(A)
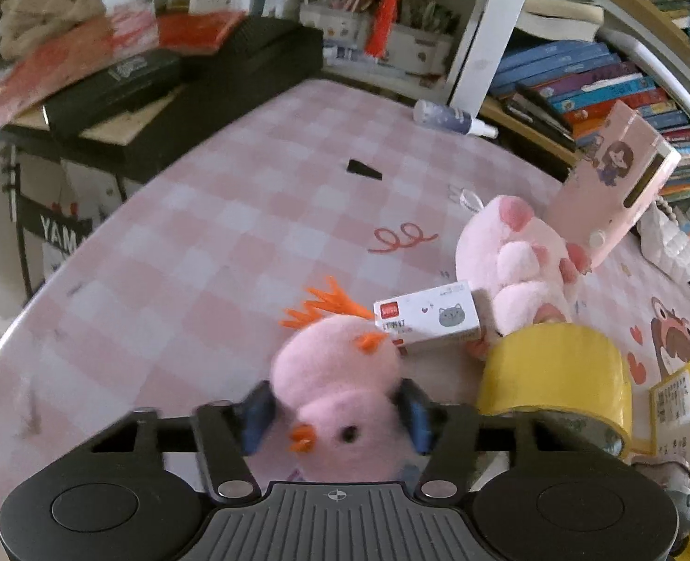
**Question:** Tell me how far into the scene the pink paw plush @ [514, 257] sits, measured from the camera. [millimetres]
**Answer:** Approximately 170 mm.

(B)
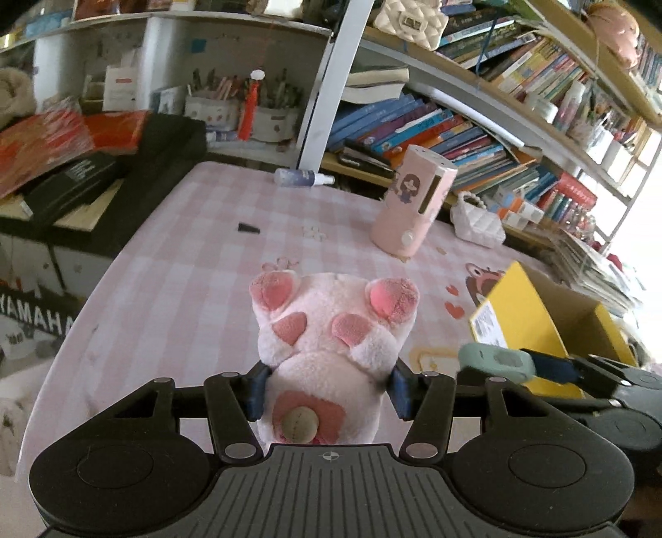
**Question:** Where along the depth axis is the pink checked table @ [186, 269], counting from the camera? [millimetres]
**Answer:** It's 330 mm away.

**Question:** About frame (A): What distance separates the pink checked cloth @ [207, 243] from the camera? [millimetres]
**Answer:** Approximately 215 mm.

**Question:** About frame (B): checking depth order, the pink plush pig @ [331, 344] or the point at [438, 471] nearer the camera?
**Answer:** The point at [438, 471] is in front.

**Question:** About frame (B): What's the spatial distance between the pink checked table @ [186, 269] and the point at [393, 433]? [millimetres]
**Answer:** Somewhere around 282 mm.

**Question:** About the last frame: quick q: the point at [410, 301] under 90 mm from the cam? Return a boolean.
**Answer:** false

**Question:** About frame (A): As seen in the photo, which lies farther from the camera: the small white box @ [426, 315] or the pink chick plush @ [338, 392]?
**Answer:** The small white box sits farther back.

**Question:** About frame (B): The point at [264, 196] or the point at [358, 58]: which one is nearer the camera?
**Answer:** That would be the point at [264, 196].

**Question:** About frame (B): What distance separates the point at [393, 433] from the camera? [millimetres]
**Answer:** I'd estimate 260 mm.

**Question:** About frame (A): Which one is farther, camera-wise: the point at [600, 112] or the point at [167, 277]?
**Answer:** The point at [600, 112] is further.

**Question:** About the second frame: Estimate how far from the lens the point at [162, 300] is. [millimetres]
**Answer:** The point at [162, 300] sits about 288 mm away.

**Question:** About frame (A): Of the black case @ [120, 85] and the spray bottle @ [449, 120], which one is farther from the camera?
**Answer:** The spray bottle.

